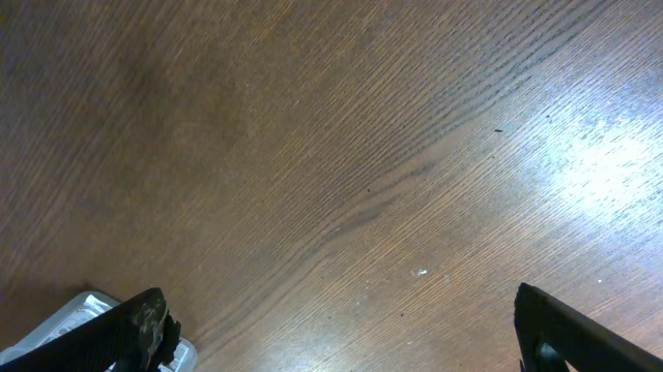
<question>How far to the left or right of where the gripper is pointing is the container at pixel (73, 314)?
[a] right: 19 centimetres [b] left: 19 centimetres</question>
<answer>[b] left: 19 centimetres</answer>
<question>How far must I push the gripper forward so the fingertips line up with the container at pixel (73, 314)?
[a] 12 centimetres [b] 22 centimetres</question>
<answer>[a] 12 centimetres</answer>
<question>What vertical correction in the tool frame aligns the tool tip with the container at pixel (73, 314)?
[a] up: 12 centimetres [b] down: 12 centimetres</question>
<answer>[b] down: 12 centimetres</answer>
